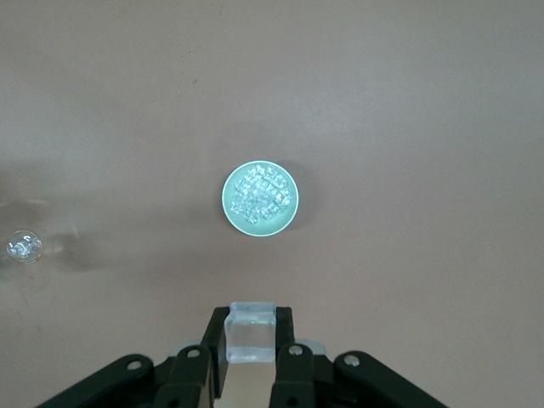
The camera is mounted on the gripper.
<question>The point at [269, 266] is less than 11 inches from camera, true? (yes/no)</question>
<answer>no</answer>
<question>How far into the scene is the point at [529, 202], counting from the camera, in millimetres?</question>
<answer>623 millimetres</answer>
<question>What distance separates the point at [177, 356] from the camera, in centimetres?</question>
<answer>11.4 centimetres</answer>
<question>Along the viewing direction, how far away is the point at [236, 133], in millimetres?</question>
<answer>613 millimetres</answer>
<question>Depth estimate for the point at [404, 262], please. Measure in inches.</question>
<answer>25.4 inches</answer>
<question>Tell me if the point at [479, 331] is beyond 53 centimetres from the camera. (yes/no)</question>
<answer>yes</answer>
